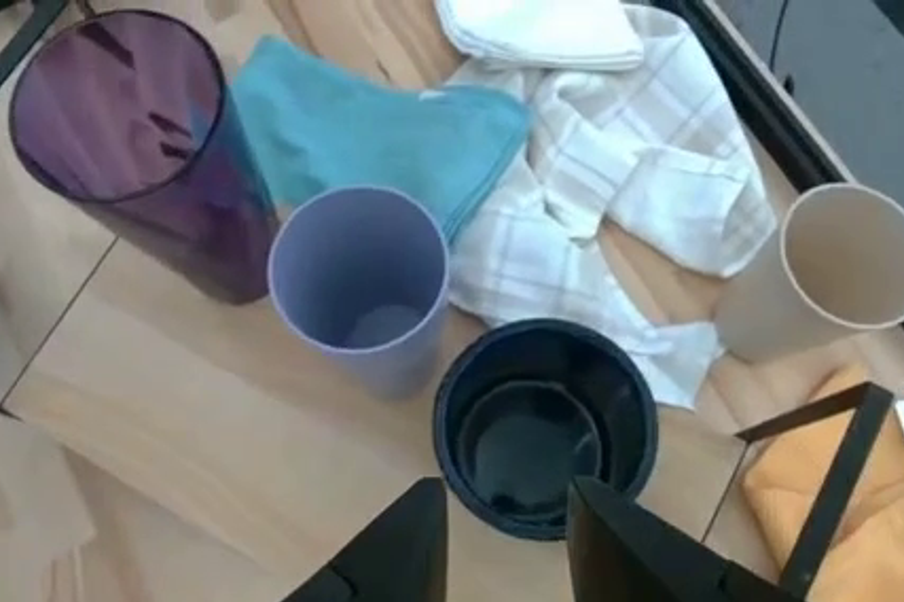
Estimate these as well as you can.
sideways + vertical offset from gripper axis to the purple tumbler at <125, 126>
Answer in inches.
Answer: left 6.6; up 2.3
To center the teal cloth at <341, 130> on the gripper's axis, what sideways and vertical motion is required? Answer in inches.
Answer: left 3.6; up 2.1
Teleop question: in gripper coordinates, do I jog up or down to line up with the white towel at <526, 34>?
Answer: up
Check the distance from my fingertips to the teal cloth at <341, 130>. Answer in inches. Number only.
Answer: 17.3
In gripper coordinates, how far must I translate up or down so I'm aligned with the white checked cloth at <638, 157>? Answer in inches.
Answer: up 1.5
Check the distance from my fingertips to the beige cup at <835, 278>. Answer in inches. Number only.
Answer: 14.7
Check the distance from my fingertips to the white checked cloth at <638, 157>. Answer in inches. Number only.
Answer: 16.6
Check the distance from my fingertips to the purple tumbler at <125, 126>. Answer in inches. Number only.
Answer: 12.2
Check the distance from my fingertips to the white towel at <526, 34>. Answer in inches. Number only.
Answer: 17.4
